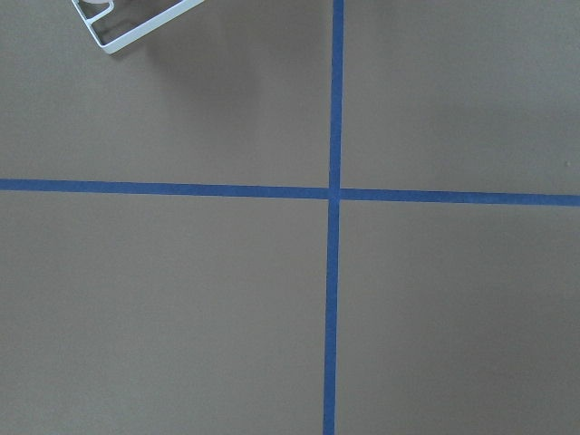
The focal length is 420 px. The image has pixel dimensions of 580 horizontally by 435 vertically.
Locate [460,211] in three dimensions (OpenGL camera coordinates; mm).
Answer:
(150, 7, -371)

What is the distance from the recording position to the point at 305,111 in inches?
14.69

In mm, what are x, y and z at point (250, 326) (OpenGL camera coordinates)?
(-35, -93, -367)

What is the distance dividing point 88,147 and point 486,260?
0.363 m

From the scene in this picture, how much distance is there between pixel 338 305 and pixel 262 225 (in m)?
0.097

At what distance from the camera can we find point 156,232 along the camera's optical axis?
36.9 cm

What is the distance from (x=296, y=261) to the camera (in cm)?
36.9

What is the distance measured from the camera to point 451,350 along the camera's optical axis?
366mm

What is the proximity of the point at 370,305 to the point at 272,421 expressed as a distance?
131 millimetres

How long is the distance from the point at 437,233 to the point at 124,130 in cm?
28.9

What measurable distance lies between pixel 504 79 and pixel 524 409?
0.953 feet

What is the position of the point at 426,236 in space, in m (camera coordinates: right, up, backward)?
(0.119, -0.014, -0.370)

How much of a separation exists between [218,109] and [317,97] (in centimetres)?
8.8

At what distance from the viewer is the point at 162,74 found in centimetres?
37.3

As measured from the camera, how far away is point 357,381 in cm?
36.5

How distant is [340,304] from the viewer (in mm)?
367

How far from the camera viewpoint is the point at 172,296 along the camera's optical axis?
367 mm

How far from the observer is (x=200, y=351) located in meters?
0.366
